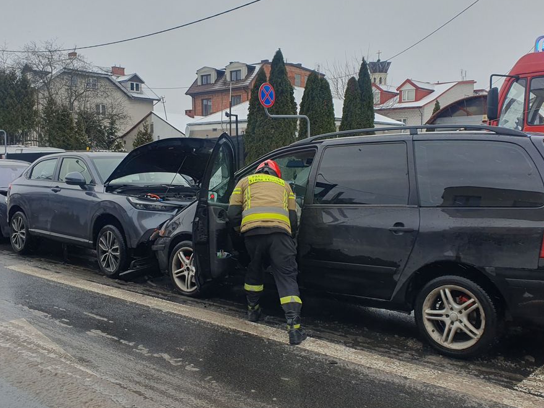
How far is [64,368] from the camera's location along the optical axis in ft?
13.5

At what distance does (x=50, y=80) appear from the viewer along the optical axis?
40138 mm

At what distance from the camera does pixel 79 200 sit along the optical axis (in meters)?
7.67

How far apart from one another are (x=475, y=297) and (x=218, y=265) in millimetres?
2571

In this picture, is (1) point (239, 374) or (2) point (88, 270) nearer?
(1) point (239, 374)

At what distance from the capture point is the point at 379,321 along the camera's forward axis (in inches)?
214

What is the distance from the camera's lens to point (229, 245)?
571 cm

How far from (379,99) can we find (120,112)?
24.2m

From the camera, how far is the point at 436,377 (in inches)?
158

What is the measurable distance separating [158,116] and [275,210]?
36843 mm

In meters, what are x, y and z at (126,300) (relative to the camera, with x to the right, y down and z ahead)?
(-1.66, 1.11, 6.16)

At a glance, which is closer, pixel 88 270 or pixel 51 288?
pixel 51 288

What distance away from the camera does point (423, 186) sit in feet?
14.9

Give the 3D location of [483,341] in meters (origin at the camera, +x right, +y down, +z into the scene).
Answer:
(1.63, 1.06, 4.21)

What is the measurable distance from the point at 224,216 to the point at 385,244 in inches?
72.8

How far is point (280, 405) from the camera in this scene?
3548 mm

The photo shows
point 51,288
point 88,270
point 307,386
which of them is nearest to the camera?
point 307,386

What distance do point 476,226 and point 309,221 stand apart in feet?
5.10

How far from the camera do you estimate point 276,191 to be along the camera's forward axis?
5041 millimetres

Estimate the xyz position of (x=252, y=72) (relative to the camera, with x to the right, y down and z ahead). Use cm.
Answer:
(-187, -1232, 5125)

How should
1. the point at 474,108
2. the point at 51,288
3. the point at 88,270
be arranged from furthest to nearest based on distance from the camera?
the point at 474,108
the point at 88,270
the point at 51,288

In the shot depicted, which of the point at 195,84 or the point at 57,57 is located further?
the point at 195,84

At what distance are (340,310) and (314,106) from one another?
18.7 metres
